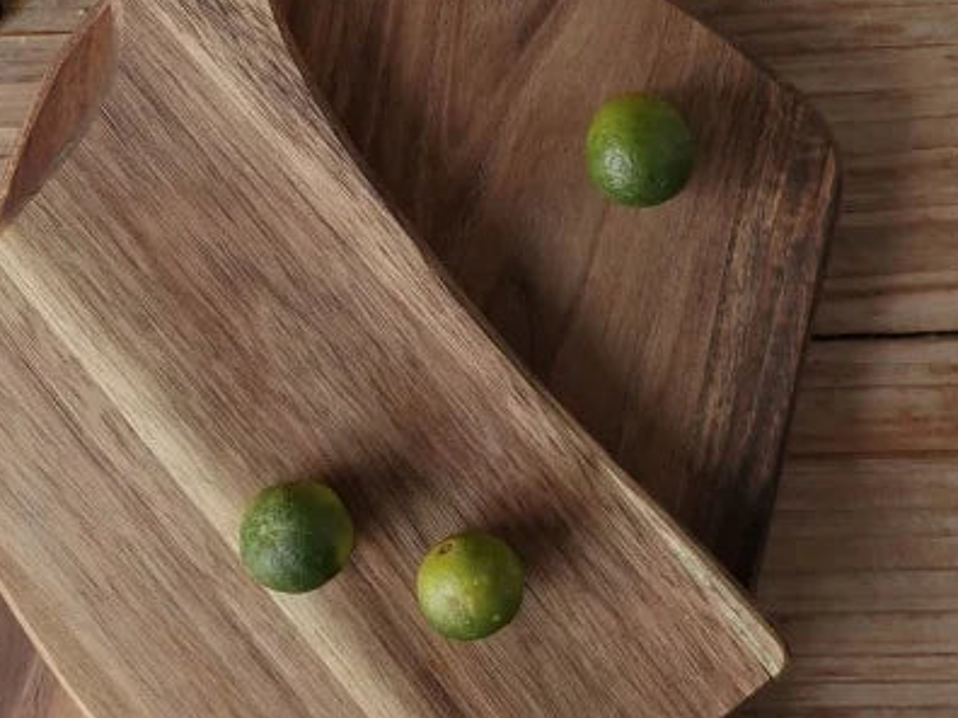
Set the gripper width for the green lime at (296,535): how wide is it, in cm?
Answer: My estimate is 2.7 cm.
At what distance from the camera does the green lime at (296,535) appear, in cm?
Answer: Roughly 65.0 cm.
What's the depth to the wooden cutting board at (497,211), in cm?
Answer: Somewhere near 68.9 cm.
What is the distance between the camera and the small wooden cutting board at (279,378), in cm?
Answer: 67.5 cm from the camera.
